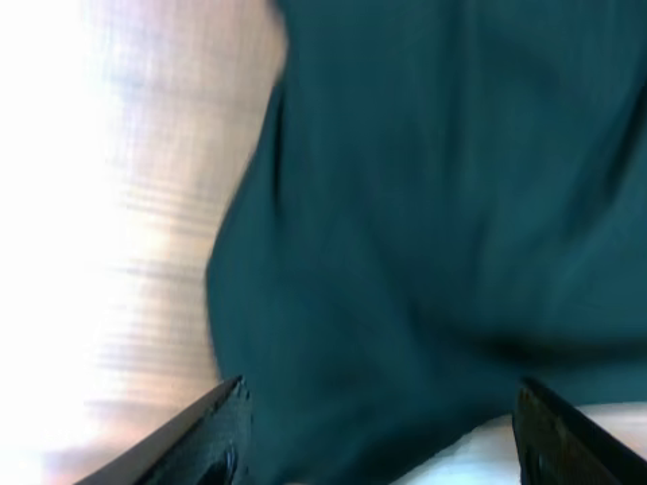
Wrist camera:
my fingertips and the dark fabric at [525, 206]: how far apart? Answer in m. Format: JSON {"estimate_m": 0.194}
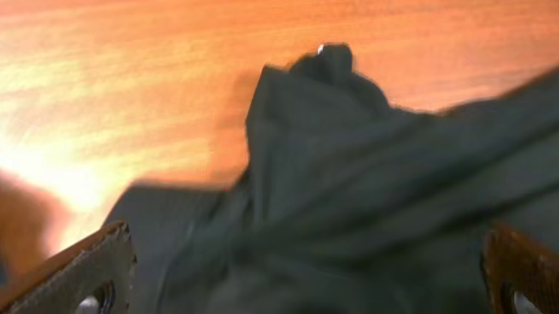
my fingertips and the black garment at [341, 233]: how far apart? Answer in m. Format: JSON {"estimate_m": 0.255}
